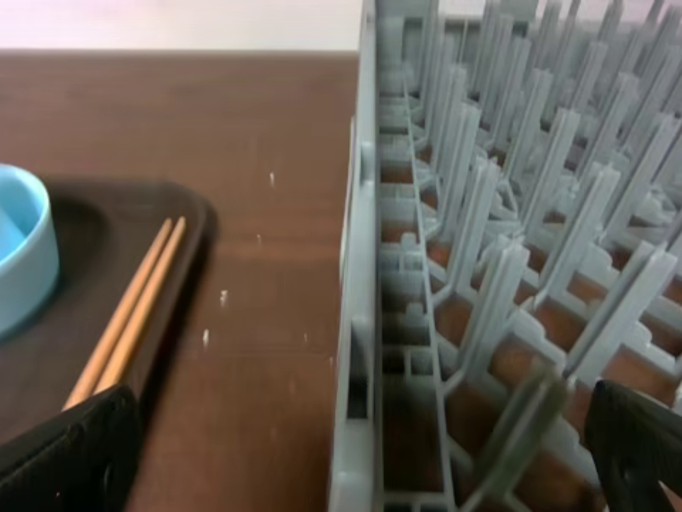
the spot at <529, 278> z distance from camera (centimetres) = 26.2
the spot at <384, 135> depth value (centimetres) = 37.4
the spot at <405, 64> depth from viewpoint (centimetres) = 47.4
camera-to-spot at <299, 195> distance (centimetres) = 34.1
camera-to-spot at <134, 228> distance (centimetres) = 30.8
distance camera to the spot at <46, 54> (centimetres) = 52.6
